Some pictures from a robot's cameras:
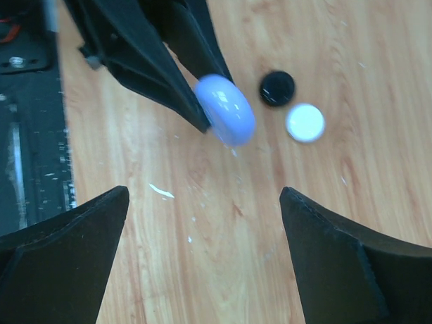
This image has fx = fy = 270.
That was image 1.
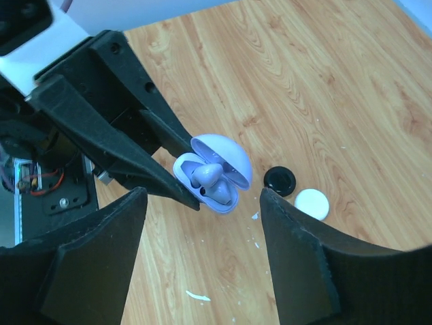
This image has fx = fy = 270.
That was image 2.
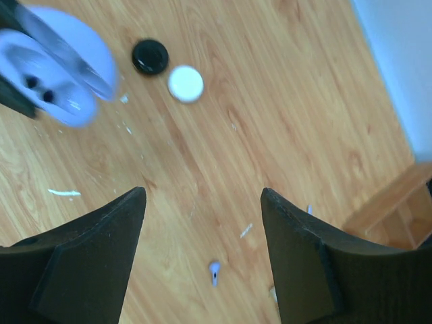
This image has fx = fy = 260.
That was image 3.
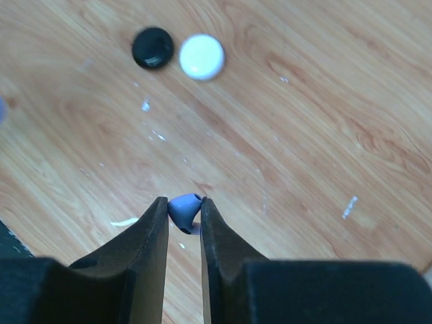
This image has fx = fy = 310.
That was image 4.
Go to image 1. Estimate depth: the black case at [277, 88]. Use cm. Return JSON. {"estimate_cm": 35.2}
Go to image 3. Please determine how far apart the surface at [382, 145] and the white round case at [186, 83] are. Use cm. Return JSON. {"estimate_cm": 41.0}
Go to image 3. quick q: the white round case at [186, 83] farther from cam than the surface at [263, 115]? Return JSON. {"estimate": false}
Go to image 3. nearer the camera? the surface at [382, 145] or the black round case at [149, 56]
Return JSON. {"estimate": "black round case at [149, 56]"}
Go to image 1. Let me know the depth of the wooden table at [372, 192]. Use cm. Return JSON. {"estimate_cm": 36.7}
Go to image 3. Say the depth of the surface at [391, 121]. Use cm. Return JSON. {"estimate_cm": 53.1}
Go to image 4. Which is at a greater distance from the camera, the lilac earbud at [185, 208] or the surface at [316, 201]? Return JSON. {"estimate": "surface at [316, 201]"}
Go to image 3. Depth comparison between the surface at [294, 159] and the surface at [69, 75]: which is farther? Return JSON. {"estimate": "surface at [294, 159]"}
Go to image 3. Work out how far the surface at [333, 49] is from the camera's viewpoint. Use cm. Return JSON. {"estimate_cm": 48.7}
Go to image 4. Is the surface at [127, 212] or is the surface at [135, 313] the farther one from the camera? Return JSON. {"estimate": "surface at [127, 212]"}
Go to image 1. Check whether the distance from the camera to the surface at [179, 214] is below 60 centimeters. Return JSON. {"estimate": true}
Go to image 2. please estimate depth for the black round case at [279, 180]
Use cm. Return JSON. {"estimate_cm": 40.3}
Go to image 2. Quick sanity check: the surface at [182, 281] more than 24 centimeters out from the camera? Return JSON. {"estimate": true}
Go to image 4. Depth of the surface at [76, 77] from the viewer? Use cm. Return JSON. {"estimate_cm": 36.9}
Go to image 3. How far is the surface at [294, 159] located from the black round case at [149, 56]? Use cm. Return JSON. {"estimate_cm": 27.1}
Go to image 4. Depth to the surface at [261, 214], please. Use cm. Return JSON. {"estimate_cm": 34.5}
